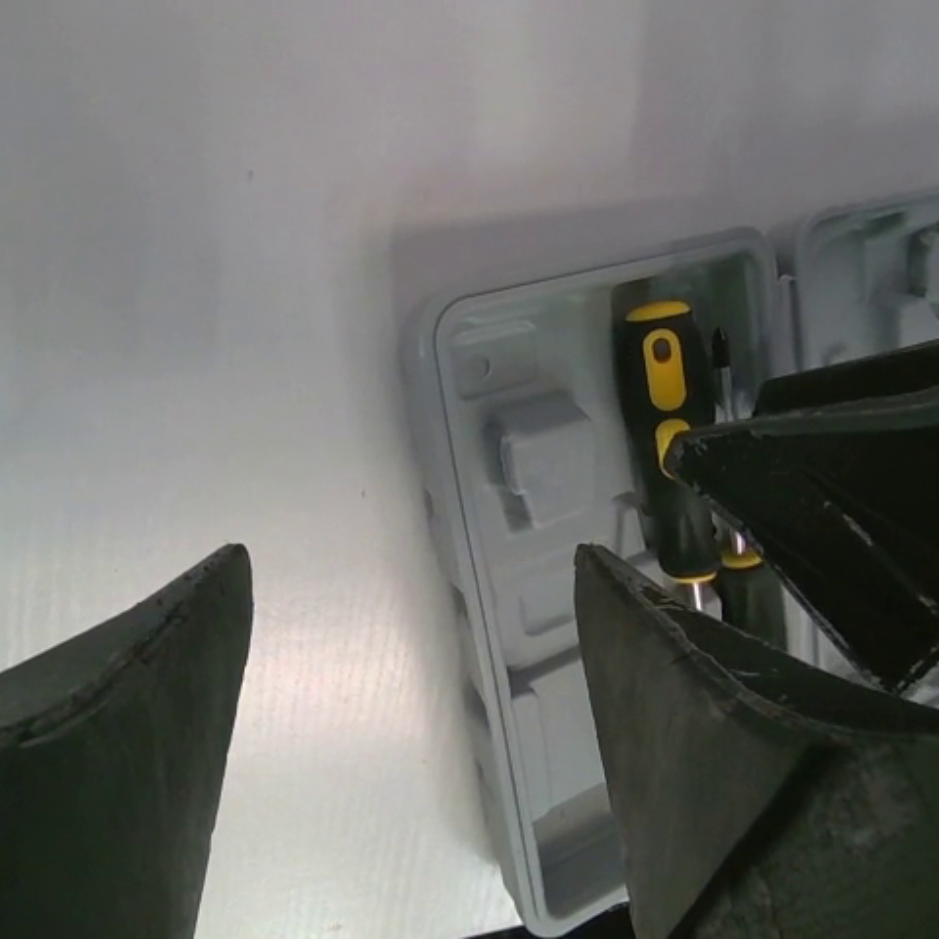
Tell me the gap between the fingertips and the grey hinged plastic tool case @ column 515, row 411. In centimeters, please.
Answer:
7.7 cm
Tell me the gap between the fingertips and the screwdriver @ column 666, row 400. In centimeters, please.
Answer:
10.3 cm
